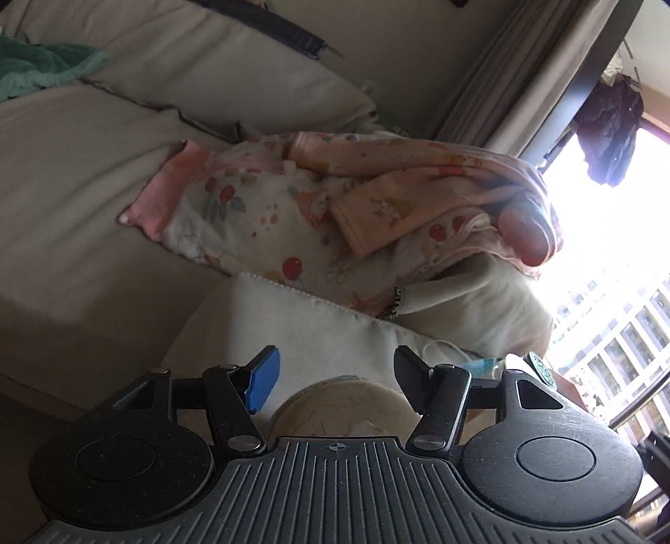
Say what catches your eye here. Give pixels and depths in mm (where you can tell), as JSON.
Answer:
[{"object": "round beige zip pouch", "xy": [339, 404]}, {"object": "blue face mask", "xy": [482, 364]}, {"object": "cloth-covered table", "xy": [293, 327], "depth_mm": 250}]

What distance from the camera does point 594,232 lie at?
5.873ft

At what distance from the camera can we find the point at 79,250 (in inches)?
9.45

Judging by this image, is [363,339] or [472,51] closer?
[363,339]

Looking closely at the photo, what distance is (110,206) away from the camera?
29.3cm

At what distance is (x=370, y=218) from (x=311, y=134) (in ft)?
0.668

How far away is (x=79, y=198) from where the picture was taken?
26.6 centimetres

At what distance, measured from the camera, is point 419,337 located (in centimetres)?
35.2

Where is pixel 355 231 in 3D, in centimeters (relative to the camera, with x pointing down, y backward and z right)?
(-5.2, -36.1, 2.4)

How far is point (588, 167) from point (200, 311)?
2.217 m

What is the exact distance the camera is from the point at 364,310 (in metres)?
0.351

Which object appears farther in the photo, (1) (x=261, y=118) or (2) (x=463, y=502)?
(1) (x=261, y=118)

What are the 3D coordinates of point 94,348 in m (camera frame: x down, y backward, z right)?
(0.065, -0.217, -0.219)

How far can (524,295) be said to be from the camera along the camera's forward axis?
1.158ft

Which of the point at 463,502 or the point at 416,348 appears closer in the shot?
the point at 463,502

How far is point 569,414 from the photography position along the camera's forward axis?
6.0 centimetres

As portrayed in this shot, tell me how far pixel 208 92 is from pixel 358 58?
1.690ft

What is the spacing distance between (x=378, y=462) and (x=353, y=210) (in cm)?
33.7
